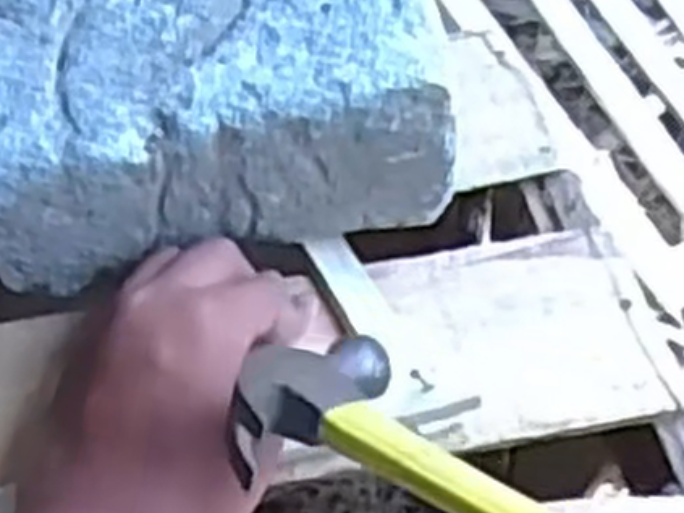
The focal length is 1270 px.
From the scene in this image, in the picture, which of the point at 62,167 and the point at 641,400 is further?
the point at 641,400

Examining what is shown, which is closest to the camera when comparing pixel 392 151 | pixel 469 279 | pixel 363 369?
pixel 363 369

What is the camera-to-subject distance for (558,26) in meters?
0.990

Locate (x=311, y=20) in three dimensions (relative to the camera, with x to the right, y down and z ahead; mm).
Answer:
(-12, -91, 488)

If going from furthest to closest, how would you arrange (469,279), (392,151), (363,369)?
1. (469,279)
2. (392,151)
3. (363,369)

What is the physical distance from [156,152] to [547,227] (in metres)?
0.194

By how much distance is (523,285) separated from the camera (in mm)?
544

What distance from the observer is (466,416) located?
0.507 meters

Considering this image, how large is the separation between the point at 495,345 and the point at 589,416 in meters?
0.046

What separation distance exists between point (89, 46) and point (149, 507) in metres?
0.183

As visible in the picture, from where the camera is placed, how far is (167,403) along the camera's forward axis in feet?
1.433

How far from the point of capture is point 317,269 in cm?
53.9

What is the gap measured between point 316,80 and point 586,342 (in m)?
0.158

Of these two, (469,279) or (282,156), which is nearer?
(282,156)

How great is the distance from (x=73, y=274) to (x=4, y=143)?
0.073 metres

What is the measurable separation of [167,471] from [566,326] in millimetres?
189

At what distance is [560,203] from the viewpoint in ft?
1.897

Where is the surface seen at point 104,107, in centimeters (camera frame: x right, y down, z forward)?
(-9.0, -5.6, 47.1)

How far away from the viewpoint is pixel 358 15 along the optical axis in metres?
0.487

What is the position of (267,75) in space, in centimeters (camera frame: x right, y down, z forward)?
(-2.8, -6.8, 47.4)

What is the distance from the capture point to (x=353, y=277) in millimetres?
540

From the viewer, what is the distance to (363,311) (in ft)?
1.746
